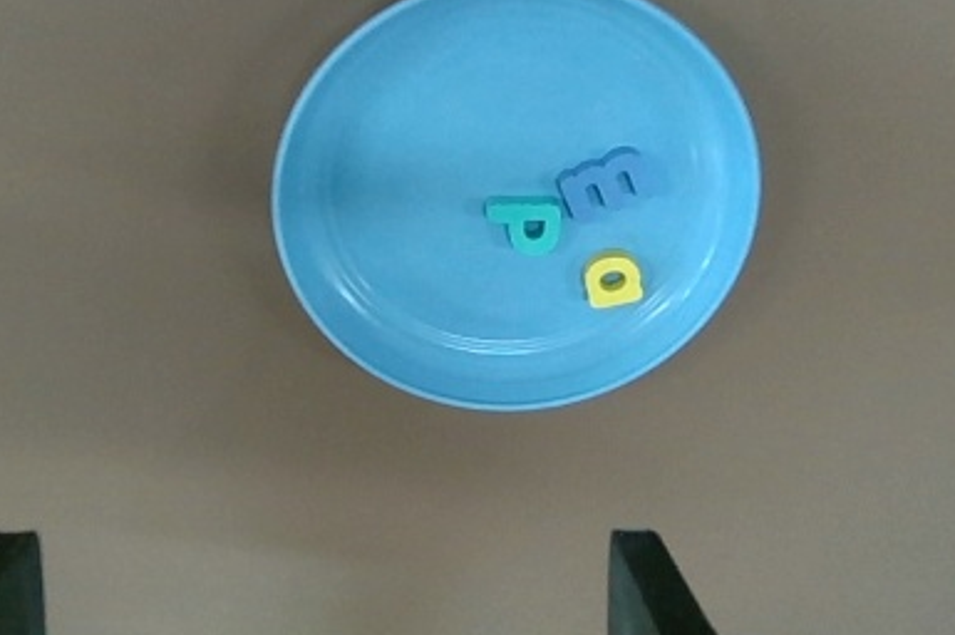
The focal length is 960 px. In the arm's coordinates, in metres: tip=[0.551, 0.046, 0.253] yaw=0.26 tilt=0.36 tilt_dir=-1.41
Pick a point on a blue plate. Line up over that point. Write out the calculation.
Blue plate: pixel (499, 80)
Going straight down, the gripper lands at: (383, 77)
Error right in the picture ≈ 0.047 m
Error up in the picture ≈ -0.003 m
Picture right, in the arm's axes = (cos(yaw), sin(yaw)) = (cos(0.26), sin(0.26)) = (0.966, 0.257)
Picture up, in the arm's axes = (-sin(yaw), cos(yaw)) = (-0.257, 0.966)
Move = error right × picture right + error up × picture up = 0.047 × (0.966, 0.257) + (-0.003) × (-0.257, 0.966) = (0.046, 0.009) m
Target = tip + move = (0.551, 0.046) + (0.046, 0.009) = (0.597, 0.055) m
Distance to move = √(0.046² + 0.009²) = 0.047 m
Already lined up (within 0.02 m)? 0.047 ≥ 0.02, so no
